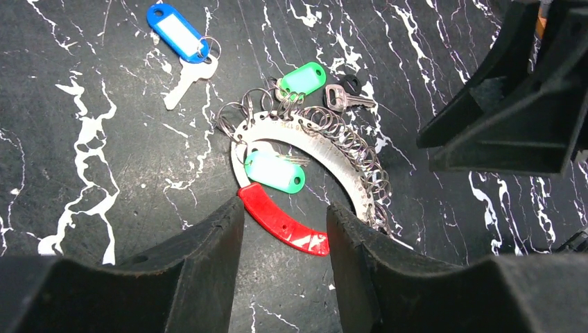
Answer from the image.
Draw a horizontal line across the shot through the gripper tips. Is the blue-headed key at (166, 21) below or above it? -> The blue-headed key at (166, 21) appears above the gripper tips in the shot.
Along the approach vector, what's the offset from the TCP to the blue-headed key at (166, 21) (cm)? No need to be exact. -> The blue-headed key at (166, 21) is 13 cm ahead.
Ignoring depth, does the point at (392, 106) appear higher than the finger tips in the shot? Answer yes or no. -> Yes.
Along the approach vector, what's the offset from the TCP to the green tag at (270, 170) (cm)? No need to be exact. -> The green tag at (270, 170) is 6 cm ahead.
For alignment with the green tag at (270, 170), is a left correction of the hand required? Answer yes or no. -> yes
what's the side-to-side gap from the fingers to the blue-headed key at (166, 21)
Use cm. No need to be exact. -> Roughly 8 cm to the left for the blue-headed key at (166, 21).
